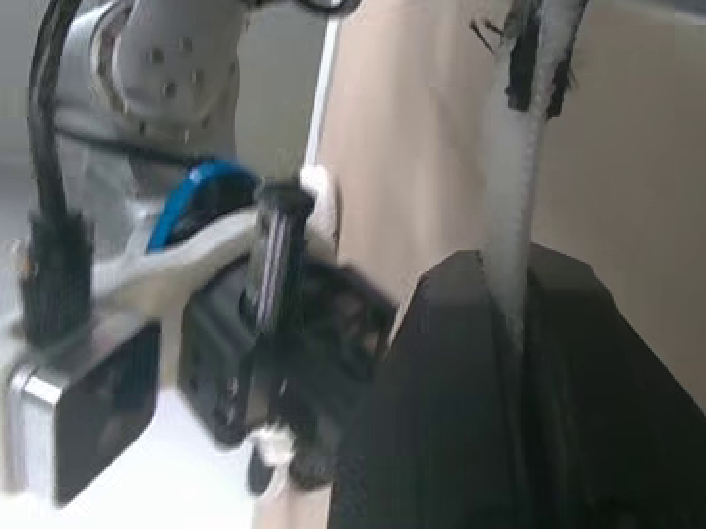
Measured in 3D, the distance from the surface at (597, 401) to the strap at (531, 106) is 0.03m.
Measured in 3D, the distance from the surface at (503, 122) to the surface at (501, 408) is 0.03m.
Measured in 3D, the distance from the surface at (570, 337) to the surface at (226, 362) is 0.16m.
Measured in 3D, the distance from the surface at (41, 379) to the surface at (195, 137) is 0.12m.
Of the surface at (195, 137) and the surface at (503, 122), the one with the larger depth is the surface at (195, 137).
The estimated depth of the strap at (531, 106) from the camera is 0.07m.
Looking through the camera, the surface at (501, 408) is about 0.06m away.
